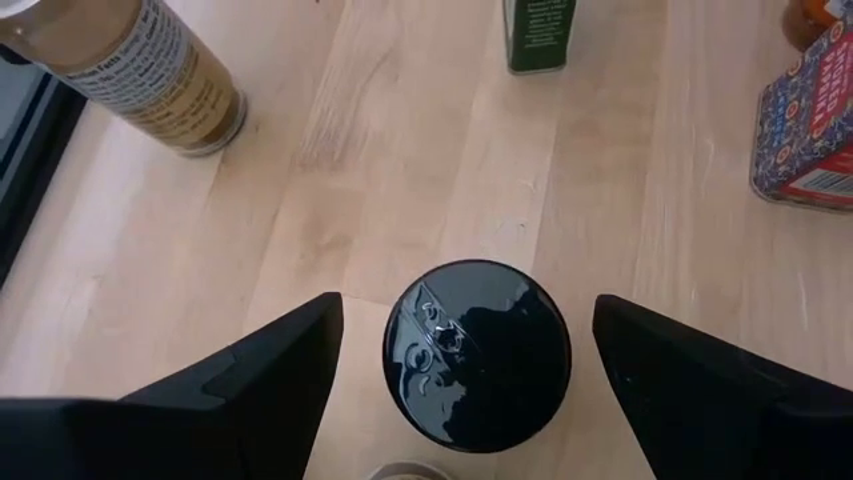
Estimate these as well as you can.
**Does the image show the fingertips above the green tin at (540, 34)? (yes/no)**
No.

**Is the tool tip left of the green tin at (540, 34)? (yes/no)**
Yes.

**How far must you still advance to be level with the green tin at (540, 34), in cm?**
13.6

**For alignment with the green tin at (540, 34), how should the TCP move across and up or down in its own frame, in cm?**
4.3 to the right, then 8.0 up

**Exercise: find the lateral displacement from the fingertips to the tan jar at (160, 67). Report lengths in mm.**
134 to the left

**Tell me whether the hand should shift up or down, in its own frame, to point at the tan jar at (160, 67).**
up

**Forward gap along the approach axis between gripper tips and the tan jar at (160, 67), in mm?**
115

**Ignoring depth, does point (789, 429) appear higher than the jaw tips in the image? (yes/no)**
No.

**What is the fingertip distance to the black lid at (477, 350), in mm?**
12

